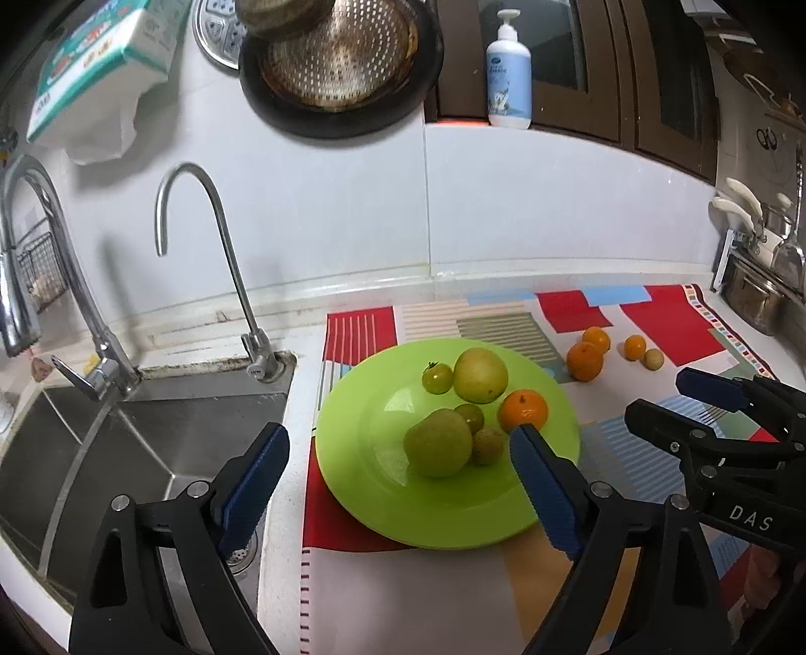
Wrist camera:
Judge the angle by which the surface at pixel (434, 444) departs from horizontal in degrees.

38°

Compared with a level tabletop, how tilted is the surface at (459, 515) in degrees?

20°

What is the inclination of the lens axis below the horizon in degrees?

34°

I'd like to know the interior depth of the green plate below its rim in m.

0.016 m

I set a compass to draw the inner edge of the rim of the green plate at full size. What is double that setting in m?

0.202 m

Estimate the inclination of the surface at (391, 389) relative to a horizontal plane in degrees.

13°

